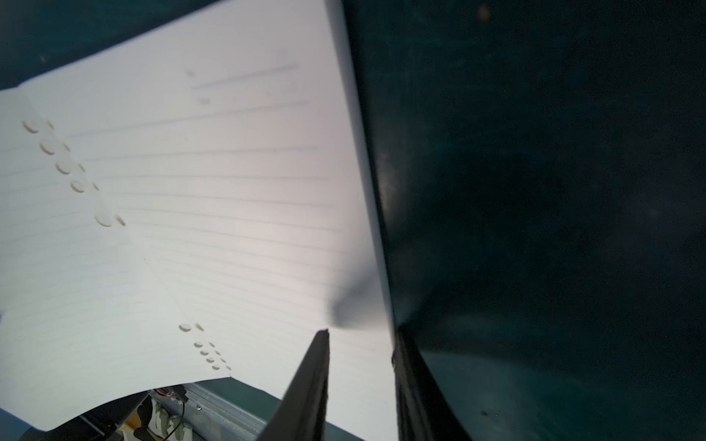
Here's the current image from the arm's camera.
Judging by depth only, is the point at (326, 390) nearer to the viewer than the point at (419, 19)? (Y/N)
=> N
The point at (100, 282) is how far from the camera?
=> 0.146 metres
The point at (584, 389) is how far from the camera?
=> 0.072 metres
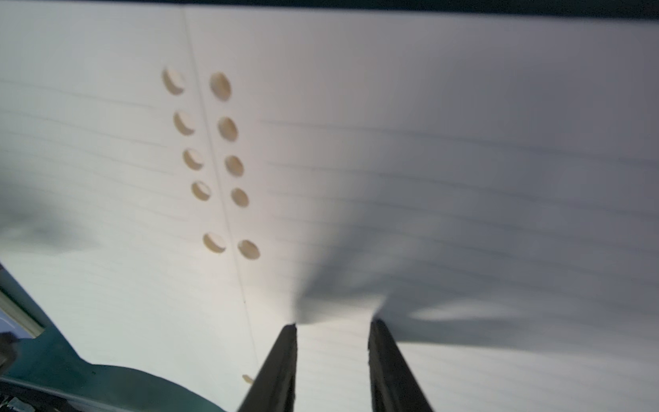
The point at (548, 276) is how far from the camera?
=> 0.070 metres
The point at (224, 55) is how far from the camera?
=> 0.060 metres
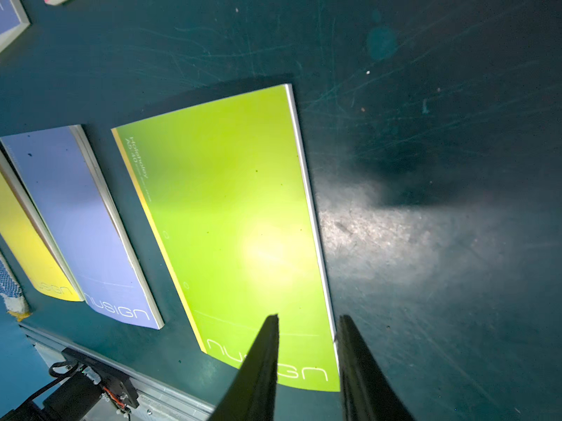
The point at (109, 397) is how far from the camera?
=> 0.477 metres
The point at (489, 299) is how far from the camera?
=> 0.112 metres
